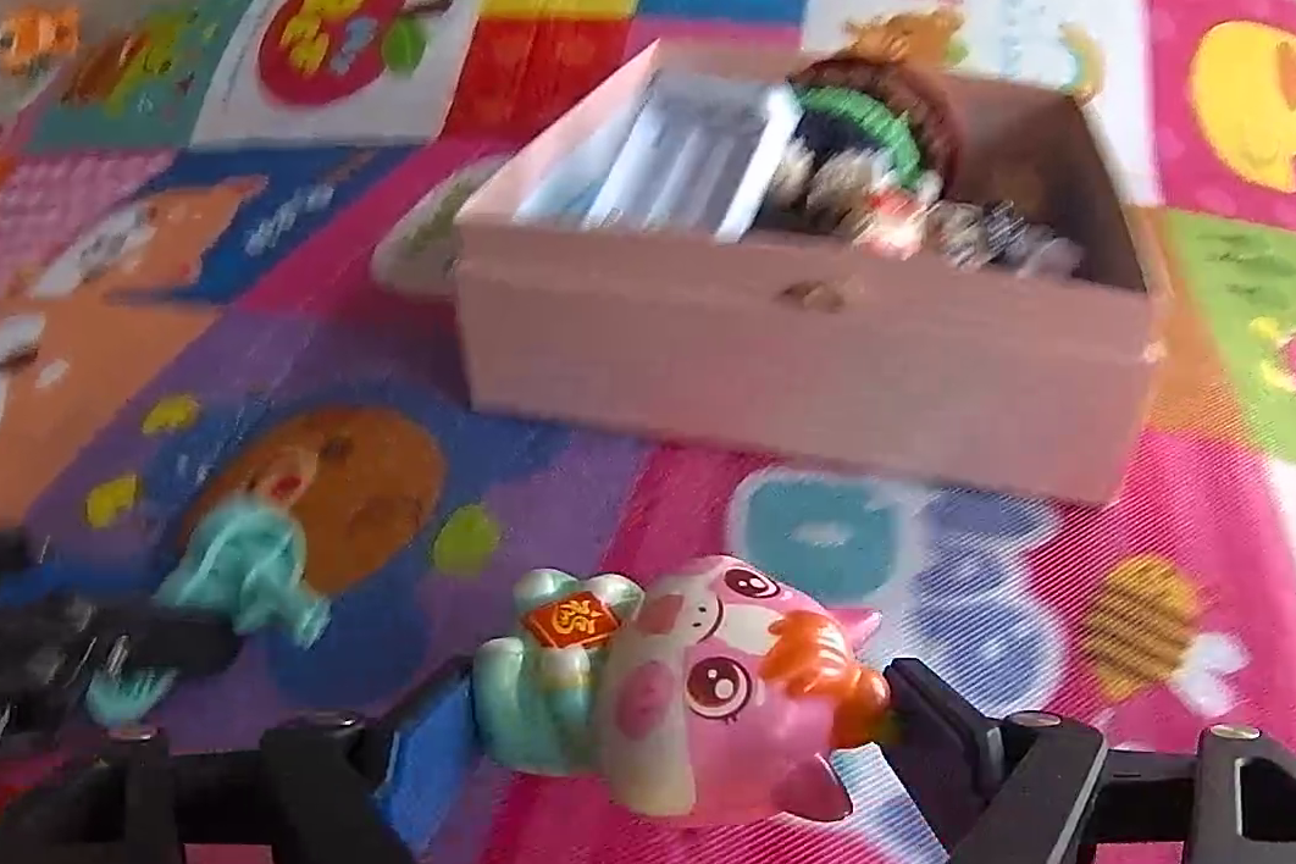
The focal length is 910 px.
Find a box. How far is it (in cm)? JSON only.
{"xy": [820, 347], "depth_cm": 24.2}
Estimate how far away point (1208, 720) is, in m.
0.191
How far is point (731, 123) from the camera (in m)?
0.269
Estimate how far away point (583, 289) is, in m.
0.252
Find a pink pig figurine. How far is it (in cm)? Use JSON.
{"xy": [704, 693], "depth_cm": 11.9}
